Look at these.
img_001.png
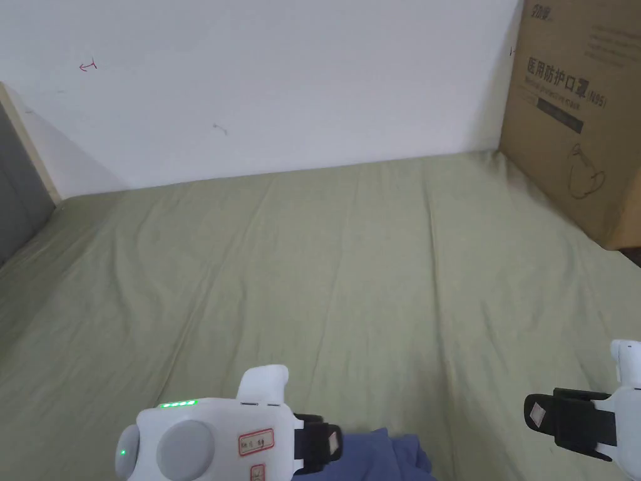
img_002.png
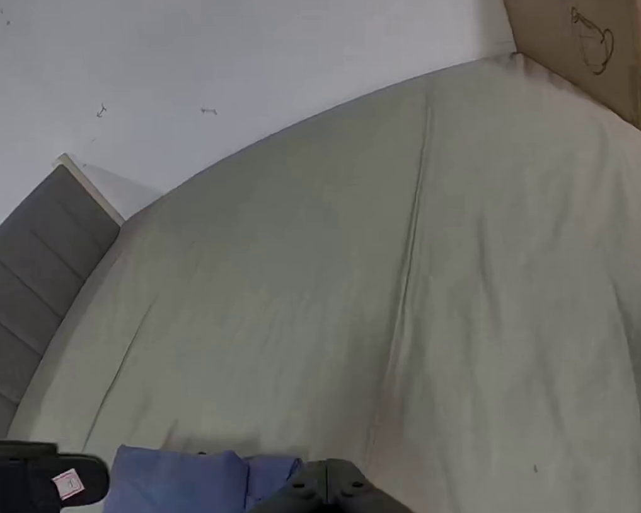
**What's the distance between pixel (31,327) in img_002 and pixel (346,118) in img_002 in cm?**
My estimate is 106.8 cm.

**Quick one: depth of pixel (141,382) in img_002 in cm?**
47.5 cm.

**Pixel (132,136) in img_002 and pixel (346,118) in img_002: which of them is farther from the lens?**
Pixel (132,136) in img_002.

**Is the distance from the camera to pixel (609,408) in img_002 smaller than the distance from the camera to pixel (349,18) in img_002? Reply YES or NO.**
YES

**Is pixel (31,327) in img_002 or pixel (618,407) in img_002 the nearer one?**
Going with pixel (618,407) in img_002.

